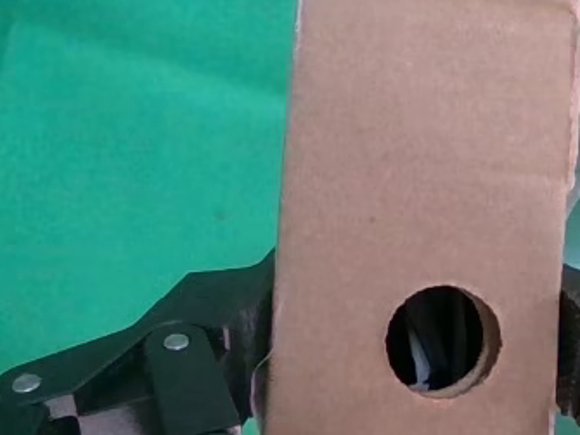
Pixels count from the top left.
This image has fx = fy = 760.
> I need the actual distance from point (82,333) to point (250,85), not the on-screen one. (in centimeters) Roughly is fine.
About 23 cm
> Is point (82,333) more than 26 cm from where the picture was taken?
Yes
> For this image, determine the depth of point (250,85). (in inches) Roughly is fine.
About 25 in
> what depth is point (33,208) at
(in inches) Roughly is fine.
About 22 in
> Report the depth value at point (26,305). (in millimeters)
About 556 mm
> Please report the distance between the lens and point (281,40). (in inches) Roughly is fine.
About 25 in
